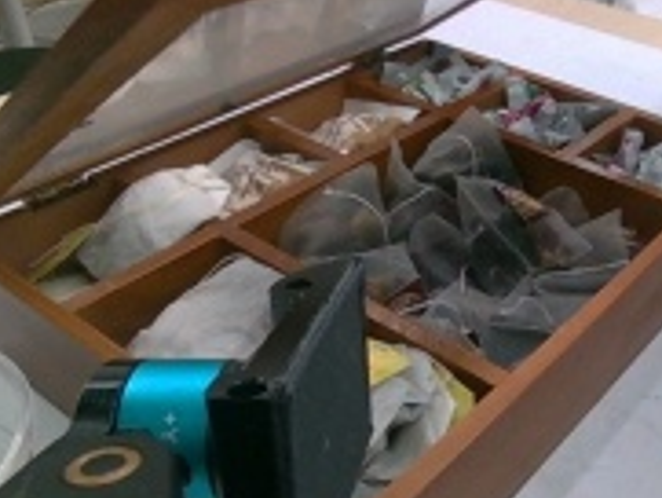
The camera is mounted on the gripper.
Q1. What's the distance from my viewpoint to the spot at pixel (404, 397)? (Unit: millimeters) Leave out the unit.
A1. 218

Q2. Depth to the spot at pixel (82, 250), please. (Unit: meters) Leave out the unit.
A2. 0.302

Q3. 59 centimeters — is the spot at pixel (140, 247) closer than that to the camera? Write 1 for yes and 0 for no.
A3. 1

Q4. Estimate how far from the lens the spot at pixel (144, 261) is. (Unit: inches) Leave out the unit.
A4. 11.0

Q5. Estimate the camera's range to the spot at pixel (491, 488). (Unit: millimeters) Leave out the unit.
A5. 230

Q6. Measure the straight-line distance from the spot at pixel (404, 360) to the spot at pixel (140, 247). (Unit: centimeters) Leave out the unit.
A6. 11.2

